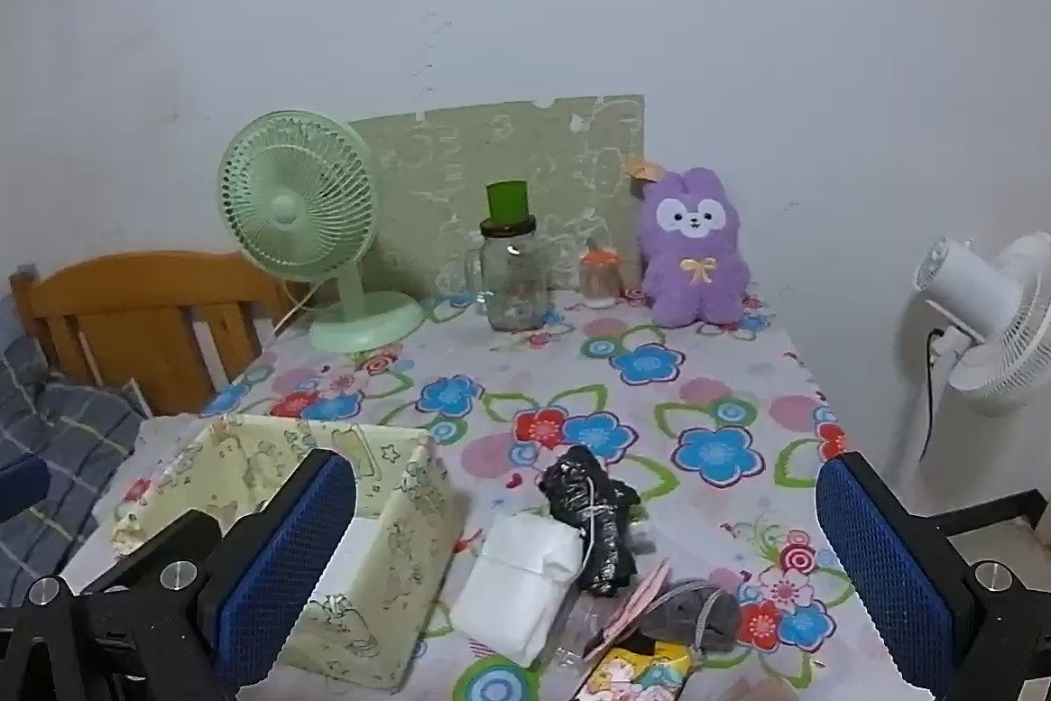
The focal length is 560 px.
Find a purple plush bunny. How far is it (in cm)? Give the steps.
Pixel: (696, 275)
Edges: (643, 251), (737, 244)
Size in the image = sqrt((737 - 643)^2 + (251 - 244)^2) = 94 px
Physical size: about 12.3 cm
Depth = focal length * physical size / size in the image = 560 * 12.3 / 94 = 73.3 cm
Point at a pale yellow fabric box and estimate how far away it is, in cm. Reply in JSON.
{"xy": [355, 633], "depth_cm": 23.1}
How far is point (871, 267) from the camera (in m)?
0.821
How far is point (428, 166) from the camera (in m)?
0.786
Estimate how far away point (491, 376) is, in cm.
61.5
